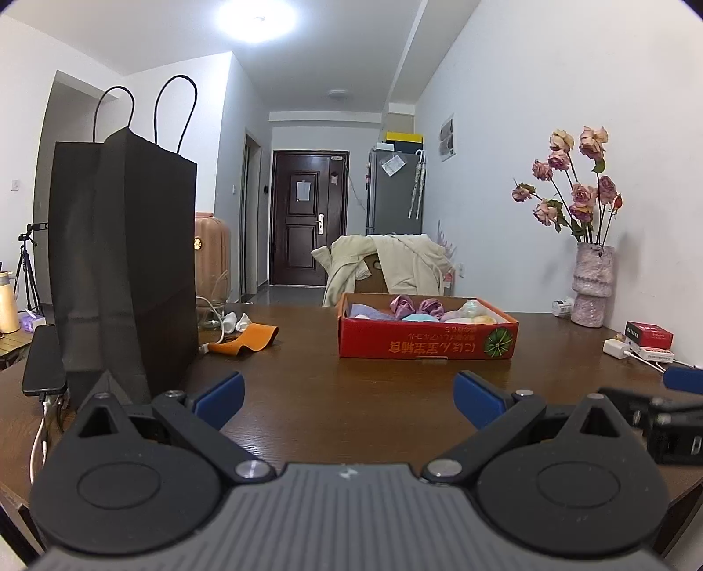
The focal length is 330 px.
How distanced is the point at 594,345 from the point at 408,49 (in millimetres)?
2719

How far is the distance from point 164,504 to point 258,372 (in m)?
0.452

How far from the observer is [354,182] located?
474.1cm

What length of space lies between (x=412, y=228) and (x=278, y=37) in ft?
7.591

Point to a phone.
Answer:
(44, 367)

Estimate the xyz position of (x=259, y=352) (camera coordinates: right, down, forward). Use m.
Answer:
(-0.160, 0.104, 0.554)

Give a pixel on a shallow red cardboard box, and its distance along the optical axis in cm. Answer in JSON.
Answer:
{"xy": [426, 343], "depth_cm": 54.0}

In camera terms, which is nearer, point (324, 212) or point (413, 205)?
point (413, 205)

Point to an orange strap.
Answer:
[246, 341]

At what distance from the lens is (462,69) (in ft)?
6.060

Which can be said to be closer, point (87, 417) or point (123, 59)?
point (87, 417)

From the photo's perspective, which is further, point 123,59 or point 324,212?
point 324,212

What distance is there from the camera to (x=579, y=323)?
2.562 feet

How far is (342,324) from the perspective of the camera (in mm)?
536

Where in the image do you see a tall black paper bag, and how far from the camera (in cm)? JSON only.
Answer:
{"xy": [123, 264], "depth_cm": 26.7}

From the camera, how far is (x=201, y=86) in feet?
8.011

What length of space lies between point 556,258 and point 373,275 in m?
0.759

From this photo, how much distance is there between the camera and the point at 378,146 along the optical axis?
308.1 cm

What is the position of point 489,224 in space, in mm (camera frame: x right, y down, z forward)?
(769, -379, 1682)

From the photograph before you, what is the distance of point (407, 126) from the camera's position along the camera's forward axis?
3.623m

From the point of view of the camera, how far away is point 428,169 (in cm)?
298.2
